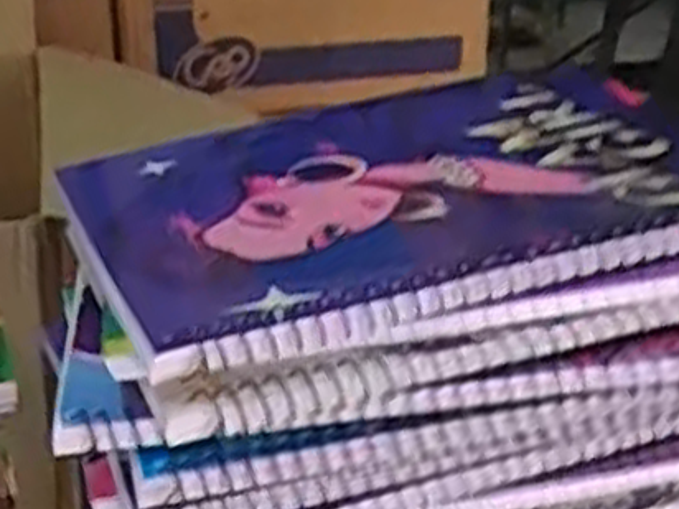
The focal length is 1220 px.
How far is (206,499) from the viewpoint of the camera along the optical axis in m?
0.297

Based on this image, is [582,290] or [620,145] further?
[620,145]

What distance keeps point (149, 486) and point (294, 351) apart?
0.160 ft

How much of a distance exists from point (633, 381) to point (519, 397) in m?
0.029

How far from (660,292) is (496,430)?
5.4 centimetres

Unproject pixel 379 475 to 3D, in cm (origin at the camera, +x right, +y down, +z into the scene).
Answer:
(1.0, 5.7, 31.1)

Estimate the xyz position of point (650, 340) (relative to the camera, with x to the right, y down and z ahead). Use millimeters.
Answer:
(79, 22, 315)

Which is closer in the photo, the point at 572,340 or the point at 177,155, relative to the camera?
the point at 572,340

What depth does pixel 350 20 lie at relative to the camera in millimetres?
1234

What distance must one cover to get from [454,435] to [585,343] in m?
0.040

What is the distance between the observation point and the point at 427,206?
0.355 metres

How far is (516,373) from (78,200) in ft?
0.562

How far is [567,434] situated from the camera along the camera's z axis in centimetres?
32.1

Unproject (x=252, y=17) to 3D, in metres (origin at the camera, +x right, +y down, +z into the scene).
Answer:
(-0.085, -0.231, 1.197)

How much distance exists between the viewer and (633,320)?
31.3cm

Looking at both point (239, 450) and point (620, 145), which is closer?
point (239, 450)

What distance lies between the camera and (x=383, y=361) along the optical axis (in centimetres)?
29.5

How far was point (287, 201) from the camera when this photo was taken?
1.210 ft

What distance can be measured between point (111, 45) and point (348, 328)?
1.011 metres

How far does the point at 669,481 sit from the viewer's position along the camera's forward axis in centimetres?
34.8

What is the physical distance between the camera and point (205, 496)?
0.974 ft
